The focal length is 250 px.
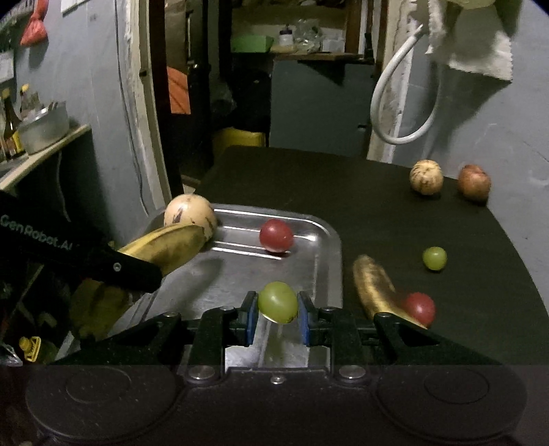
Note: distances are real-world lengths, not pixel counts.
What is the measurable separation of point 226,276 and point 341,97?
942 millimetres

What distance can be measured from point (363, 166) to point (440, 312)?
276mm

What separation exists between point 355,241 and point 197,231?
0.160 meters

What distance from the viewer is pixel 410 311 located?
0.174 metres

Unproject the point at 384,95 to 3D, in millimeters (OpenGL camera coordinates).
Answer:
(280, 370, -561)

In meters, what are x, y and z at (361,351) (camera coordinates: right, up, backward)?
(0.023, -0.032, -0.063)

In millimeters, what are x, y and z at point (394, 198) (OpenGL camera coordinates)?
(163, 53, -333)

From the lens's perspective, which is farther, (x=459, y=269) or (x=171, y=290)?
(x=459, y=269)

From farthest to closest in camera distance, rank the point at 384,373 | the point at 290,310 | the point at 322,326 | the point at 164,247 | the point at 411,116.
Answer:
the point at 411,116, the point at 164,247, the point at 290,310, the point at 322,326, the point at 384,373

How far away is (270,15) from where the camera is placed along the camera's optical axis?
1332 millimetres

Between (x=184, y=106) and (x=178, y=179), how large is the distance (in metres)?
0.672

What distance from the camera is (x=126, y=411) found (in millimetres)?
36

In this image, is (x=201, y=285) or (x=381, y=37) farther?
(x=381, y=37)

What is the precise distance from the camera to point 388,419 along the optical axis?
0.036 m

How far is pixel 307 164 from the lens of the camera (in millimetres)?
392

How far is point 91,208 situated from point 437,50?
1.251 meters

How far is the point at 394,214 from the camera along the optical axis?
302mm

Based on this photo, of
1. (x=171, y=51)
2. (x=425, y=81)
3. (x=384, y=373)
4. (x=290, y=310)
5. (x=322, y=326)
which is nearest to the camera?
(x=384, y=373)

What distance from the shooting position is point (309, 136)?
102.6cm

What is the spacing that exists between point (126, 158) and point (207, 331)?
873 millimetres

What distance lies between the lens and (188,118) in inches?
52.74

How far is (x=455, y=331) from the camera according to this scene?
0.178 meters

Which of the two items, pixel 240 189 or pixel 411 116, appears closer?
pixel 240 189
